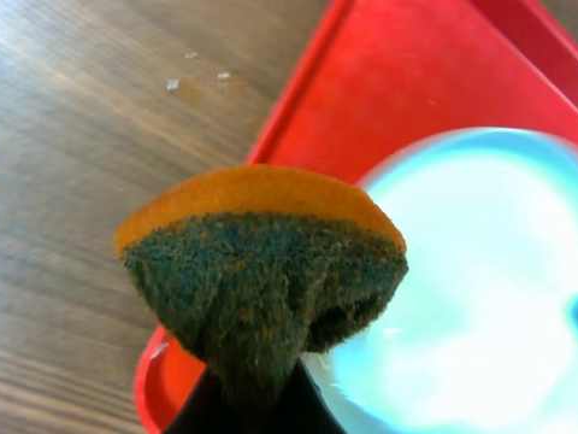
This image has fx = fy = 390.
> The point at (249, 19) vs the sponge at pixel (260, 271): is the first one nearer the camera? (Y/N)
N
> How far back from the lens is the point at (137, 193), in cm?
It's about 17.9 centimetres away.
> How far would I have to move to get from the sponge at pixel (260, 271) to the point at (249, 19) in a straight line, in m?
About 0.154 metres.
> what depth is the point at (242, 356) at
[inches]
Approximately 2.7 inches.
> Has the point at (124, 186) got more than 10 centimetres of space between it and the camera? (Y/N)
Y
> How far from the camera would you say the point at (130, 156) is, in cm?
That's 17.5 centimetres.
